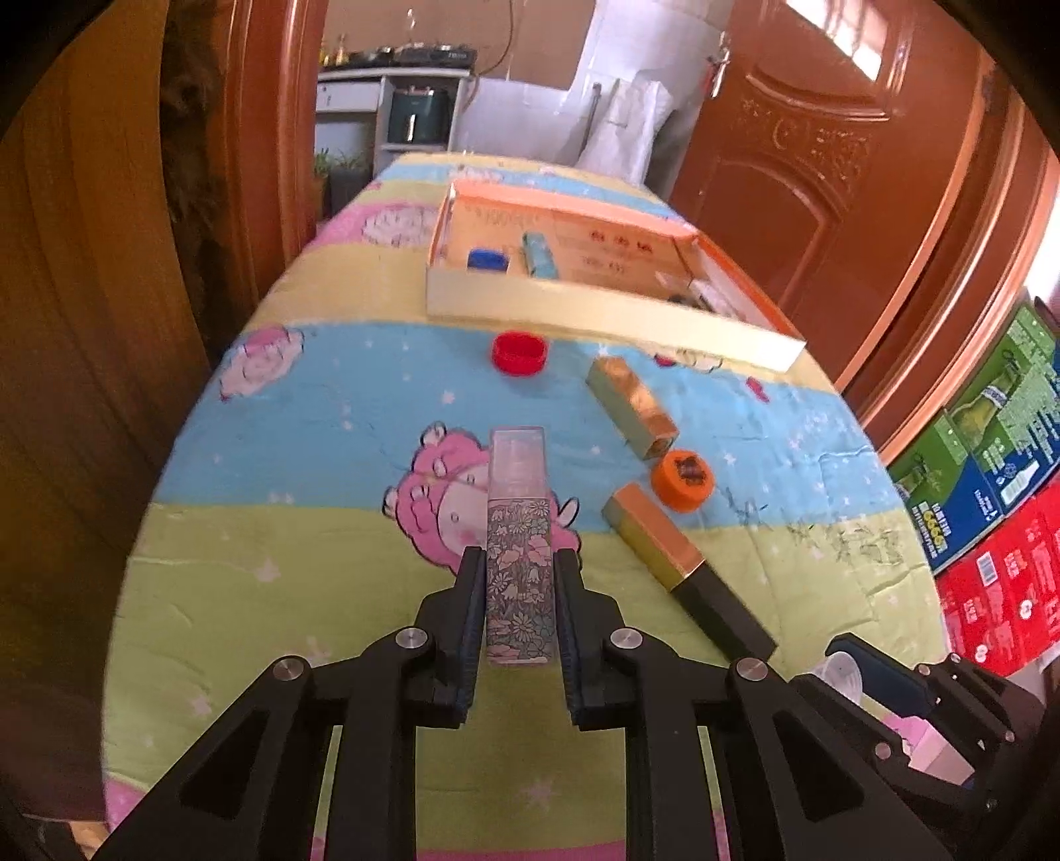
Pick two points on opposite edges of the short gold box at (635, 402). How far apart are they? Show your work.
Real size ≈ 2.6 cm
Edges: (612, 420), (652, 391)
Size in the image = √((652 − 612)² + (420 − 391)²) = 49 px
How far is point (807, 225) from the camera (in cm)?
56.7
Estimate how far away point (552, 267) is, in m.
0.28
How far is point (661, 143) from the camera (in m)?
1.22
